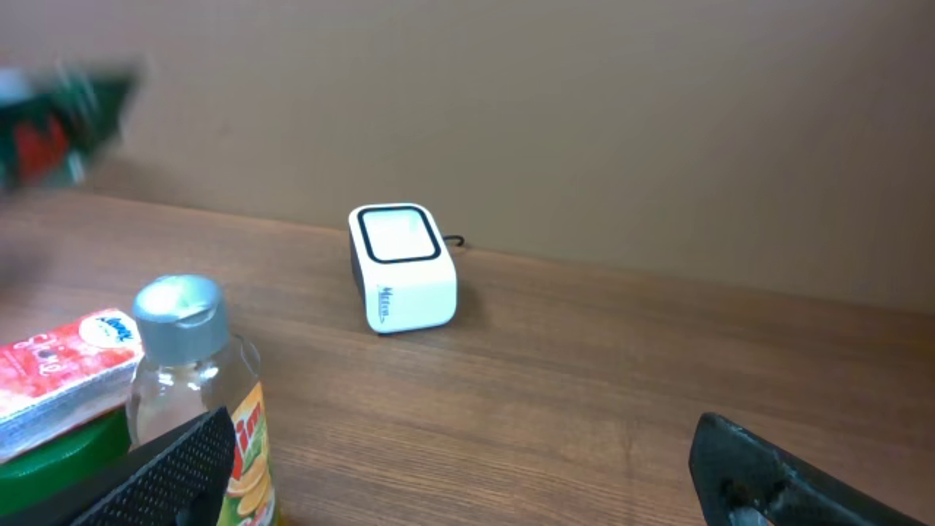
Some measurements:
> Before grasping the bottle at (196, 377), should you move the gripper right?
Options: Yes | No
No
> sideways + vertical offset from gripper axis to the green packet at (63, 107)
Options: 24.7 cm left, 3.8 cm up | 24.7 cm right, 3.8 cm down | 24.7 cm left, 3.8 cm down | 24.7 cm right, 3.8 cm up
24.7 cm left, 3.8 cm up
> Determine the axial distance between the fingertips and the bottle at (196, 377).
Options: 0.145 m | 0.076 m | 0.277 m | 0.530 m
0.076 m
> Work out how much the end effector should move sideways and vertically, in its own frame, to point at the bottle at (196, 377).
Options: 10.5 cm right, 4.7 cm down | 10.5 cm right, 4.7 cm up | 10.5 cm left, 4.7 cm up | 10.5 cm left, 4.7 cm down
10.5 cm left, 4.7 cm down
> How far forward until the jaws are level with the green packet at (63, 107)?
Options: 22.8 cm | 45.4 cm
22.8 cm
